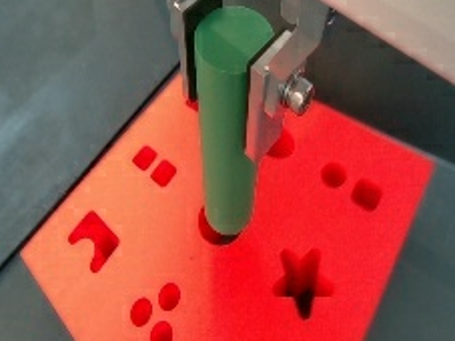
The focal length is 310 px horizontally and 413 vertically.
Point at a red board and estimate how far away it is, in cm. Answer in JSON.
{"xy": [173, 321], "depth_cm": 19.8}
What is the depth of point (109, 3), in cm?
38.1
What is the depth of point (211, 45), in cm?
11.8
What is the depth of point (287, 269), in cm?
21.4
